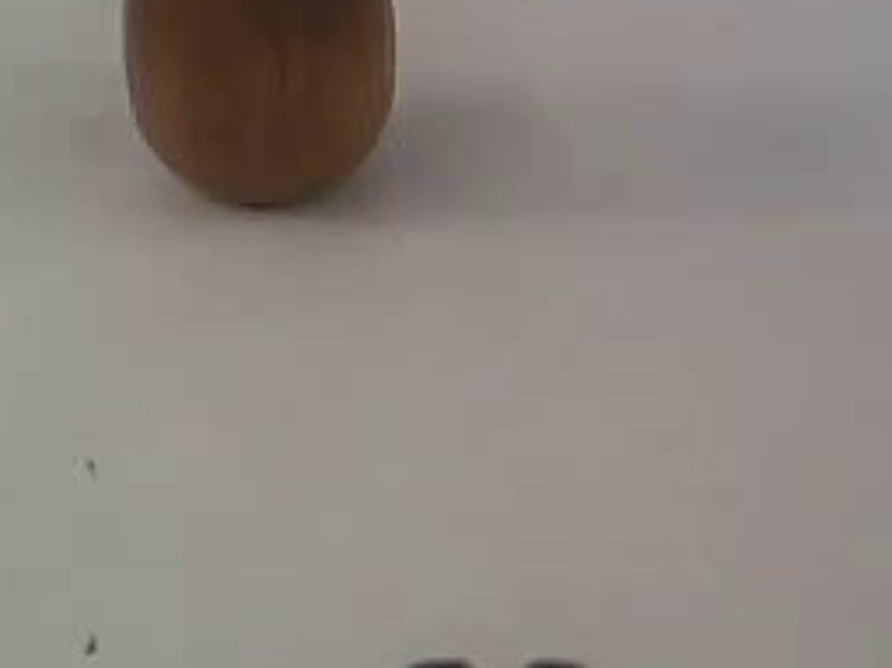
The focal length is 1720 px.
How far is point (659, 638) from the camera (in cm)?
35.5
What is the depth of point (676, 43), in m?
0.588
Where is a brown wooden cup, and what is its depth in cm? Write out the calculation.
Pixel: (257, 26)
Edges: (124, 36), (397, 36)
Size in the image = 397 - 124 = 273 px
Actual size ~ 7.4 cm
Distance = focal length * actual size / size in the image = 1720 * 7.4 / 273 = 46.6 cm
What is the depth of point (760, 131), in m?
0.538
